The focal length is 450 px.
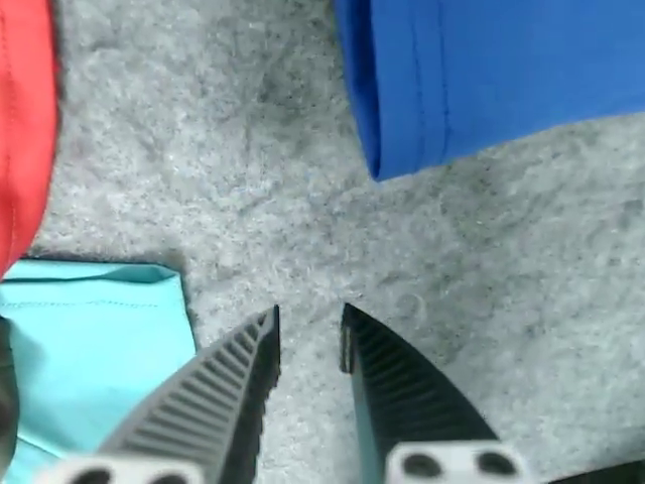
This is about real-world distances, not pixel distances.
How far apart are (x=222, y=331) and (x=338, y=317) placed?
0.048 meters

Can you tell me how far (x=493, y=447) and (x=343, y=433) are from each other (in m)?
0.160

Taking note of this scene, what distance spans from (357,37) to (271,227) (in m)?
0.070

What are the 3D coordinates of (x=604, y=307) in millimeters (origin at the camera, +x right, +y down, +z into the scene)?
(123, 28, 198)

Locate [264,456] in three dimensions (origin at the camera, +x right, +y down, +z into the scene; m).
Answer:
(-0.028, 0.107, 0.229)

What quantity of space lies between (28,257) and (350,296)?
12.0 centimetres

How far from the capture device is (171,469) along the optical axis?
0.071m

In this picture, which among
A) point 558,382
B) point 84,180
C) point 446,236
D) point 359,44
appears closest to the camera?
point 359,44

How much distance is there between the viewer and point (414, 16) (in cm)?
12.5

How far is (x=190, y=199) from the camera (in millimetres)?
158

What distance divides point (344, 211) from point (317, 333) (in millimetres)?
58

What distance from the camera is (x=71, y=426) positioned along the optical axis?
0.190m

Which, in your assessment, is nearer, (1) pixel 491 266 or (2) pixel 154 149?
(2) pixel 154 149

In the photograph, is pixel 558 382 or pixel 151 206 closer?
pixel 151 206

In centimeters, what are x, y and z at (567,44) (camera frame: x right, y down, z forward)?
(7.3, -5.8, 13.5)

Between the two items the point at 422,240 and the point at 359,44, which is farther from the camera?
the point at 422,240

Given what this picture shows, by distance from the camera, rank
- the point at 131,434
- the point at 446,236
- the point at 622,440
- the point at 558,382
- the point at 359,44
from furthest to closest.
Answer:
the point at 622,440, the point at 558,382, the point at 446,236, the point at 359,44, the point at 131,434

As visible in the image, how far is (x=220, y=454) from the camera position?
7.7 centimetres

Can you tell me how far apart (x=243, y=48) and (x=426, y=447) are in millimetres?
117

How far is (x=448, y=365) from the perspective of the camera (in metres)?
0.209

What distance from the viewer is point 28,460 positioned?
190 mm

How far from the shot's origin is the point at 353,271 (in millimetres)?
178

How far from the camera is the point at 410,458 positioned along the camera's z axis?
0.075 meters
